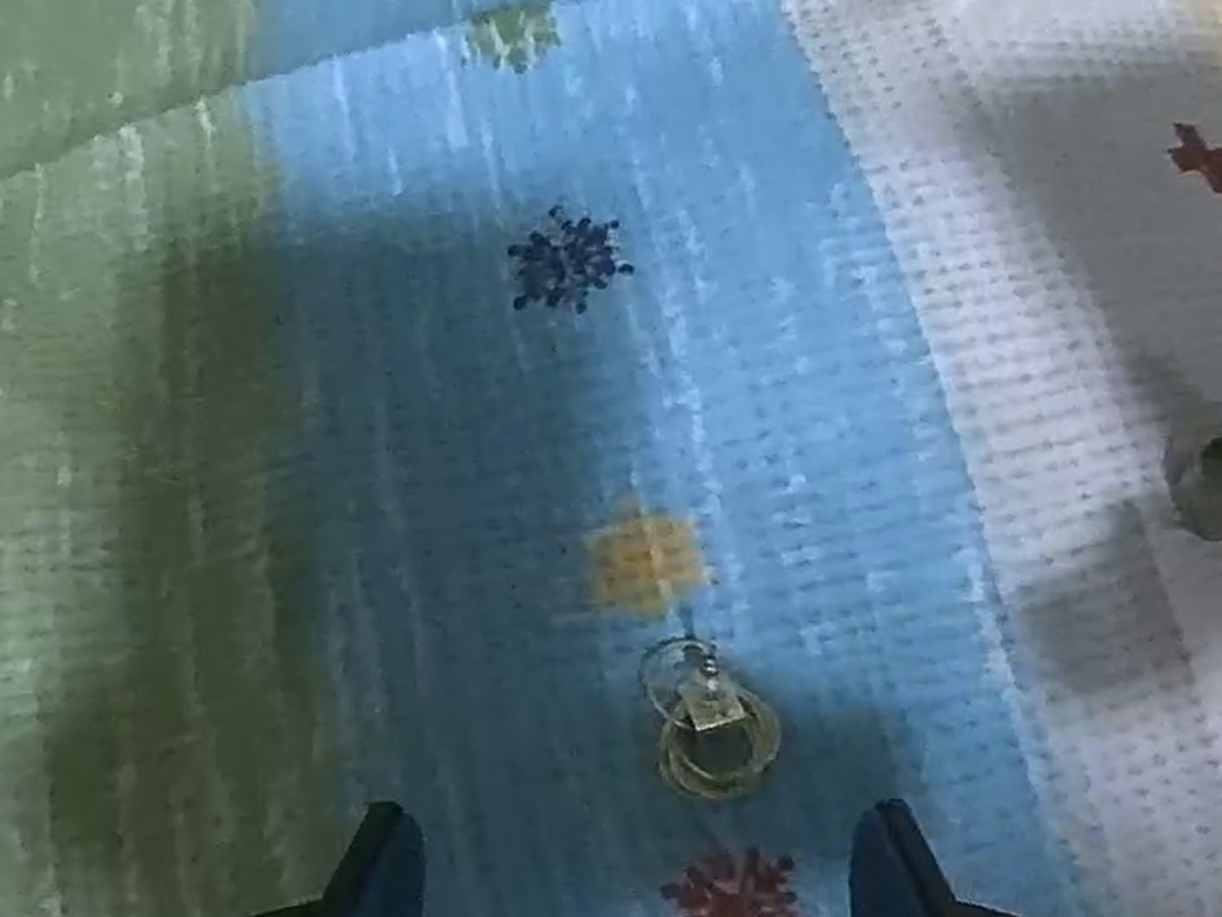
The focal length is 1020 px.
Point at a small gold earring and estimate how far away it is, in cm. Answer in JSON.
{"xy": [711, 733], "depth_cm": 16.0}
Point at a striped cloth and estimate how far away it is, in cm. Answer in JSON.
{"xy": [88, 181], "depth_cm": 18.7}
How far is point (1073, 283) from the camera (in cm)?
18.0
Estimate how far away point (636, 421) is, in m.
0.174
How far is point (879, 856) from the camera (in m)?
0.113
